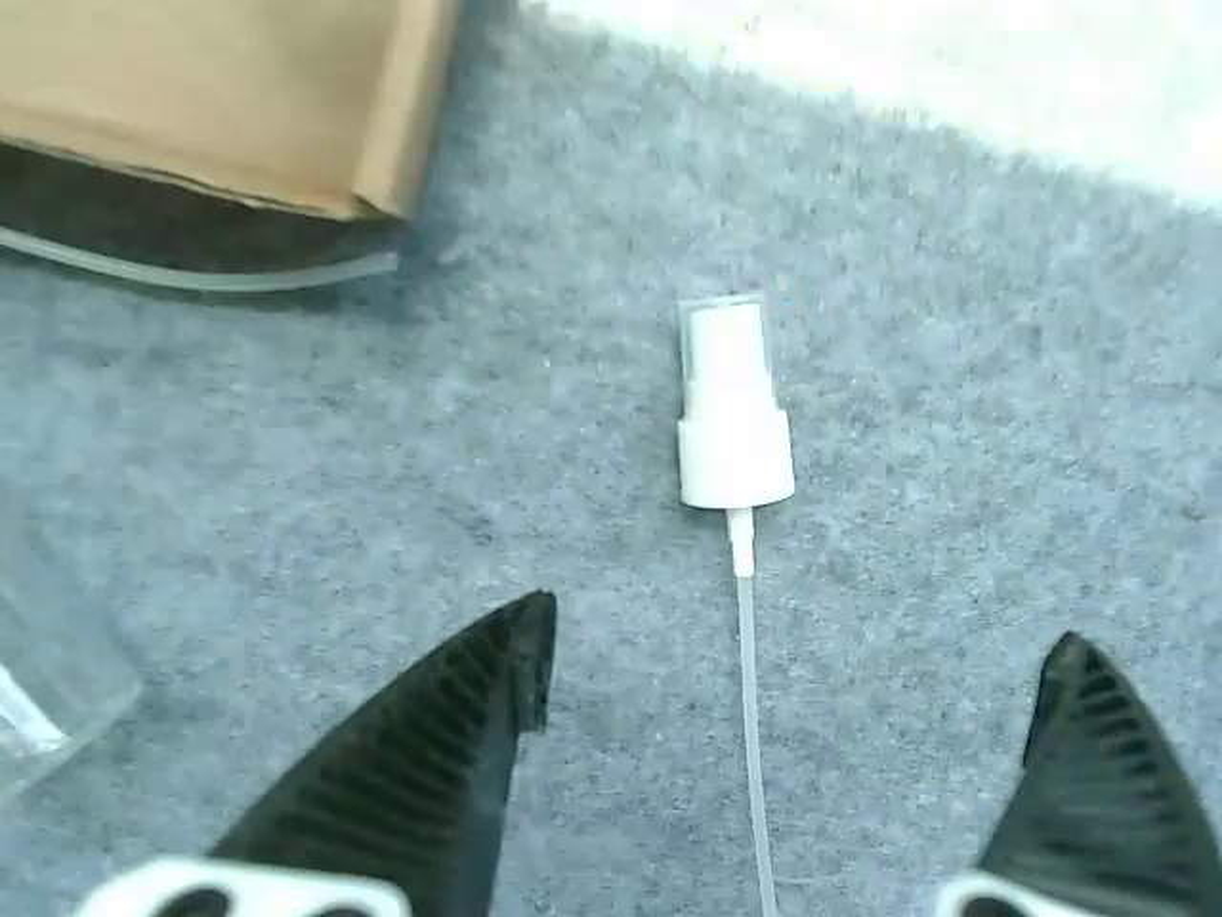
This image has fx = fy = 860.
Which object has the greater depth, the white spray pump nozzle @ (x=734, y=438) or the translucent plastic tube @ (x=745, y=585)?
The translucent plastic tube
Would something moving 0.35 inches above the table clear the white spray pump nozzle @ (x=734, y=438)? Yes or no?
No
